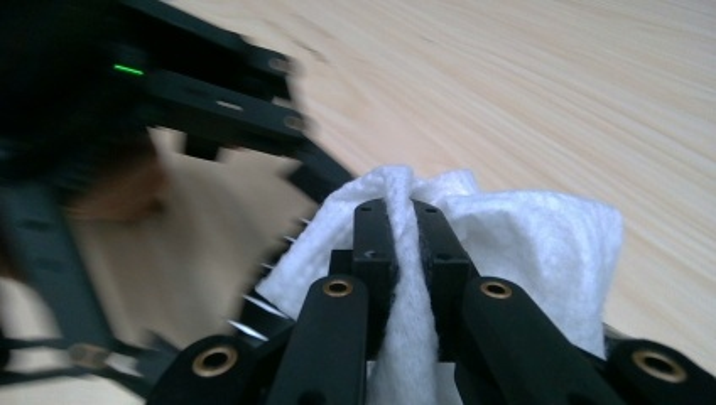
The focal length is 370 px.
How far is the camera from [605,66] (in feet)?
0.845

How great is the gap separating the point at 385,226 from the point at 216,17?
0.324 meters

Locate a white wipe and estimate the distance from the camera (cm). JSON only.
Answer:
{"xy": [514, 245], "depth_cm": 9.9}

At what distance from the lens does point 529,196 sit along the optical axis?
0.100 metres

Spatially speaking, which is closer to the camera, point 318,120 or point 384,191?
point 384,191

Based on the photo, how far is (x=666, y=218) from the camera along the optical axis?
0.172 metres

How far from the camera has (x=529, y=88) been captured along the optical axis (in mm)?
242

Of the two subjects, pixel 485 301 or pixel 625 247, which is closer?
pixel 485 301

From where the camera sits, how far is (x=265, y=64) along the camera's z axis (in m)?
0.129

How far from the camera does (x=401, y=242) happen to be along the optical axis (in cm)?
8.9

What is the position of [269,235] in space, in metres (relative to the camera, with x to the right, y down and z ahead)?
(-0.041, 0.015, 0.172)

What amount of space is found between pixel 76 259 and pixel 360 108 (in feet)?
0.576

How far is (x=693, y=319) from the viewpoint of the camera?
14.1 centimetres

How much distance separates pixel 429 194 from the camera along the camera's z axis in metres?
0.111

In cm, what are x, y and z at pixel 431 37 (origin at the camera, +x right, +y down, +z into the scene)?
(6.0, -13.2, 29.1)

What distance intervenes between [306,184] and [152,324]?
3.34 inches

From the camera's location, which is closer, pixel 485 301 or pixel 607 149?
pixel 485 301
